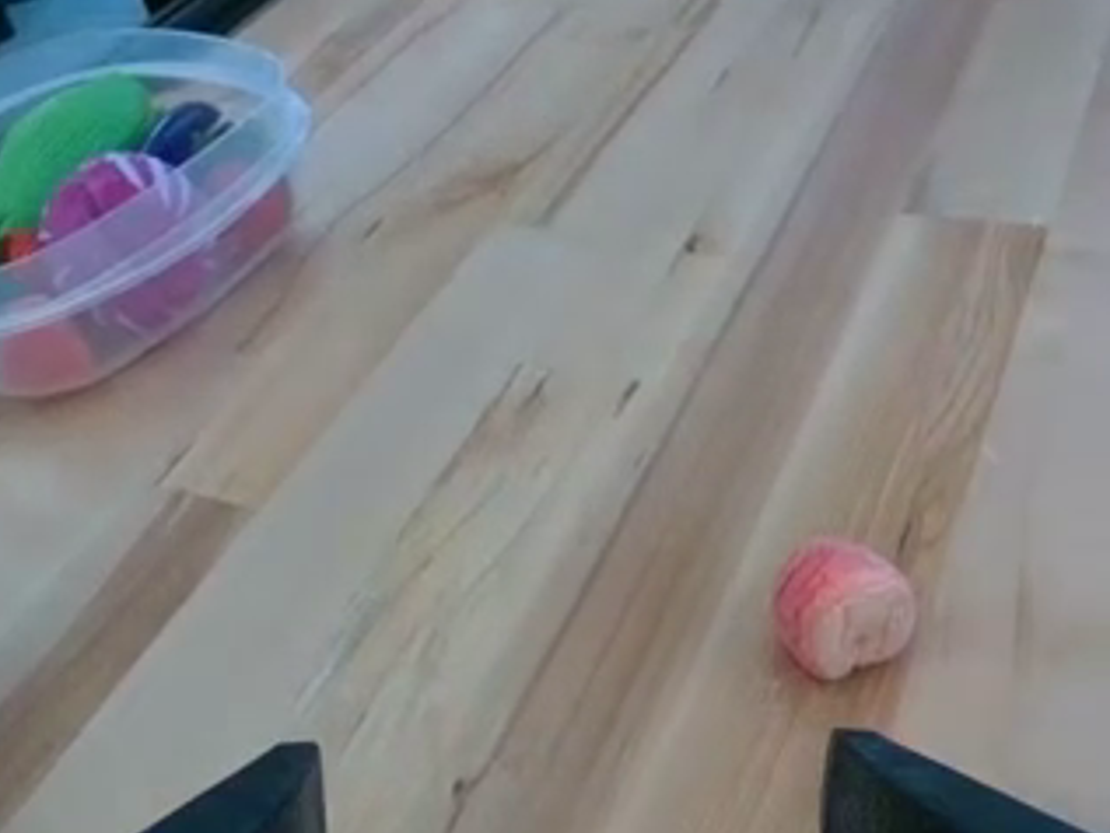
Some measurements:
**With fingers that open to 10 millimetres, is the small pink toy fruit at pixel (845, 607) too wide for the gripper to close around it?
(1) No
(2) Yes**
(2)

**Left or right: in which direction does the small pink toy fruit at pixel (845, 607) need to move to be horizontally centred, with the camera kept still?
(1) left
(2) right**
(1)

